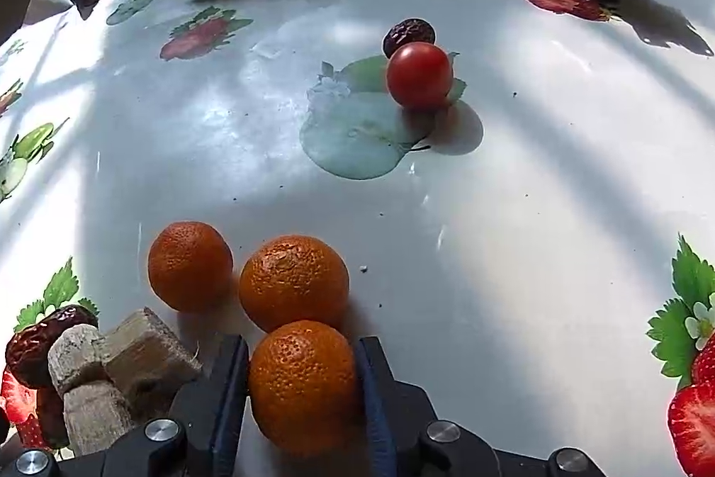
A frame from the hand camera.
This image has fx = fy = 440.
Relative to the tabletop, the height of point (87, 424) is 2.5 cm.
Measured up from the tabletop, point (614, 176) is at 0.0 cm.
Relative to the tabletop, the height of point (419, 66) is 2.2 cm.
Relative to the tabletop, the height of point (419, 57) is 2.5 cm.
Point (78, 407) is 2.5 cm above the tabletop.
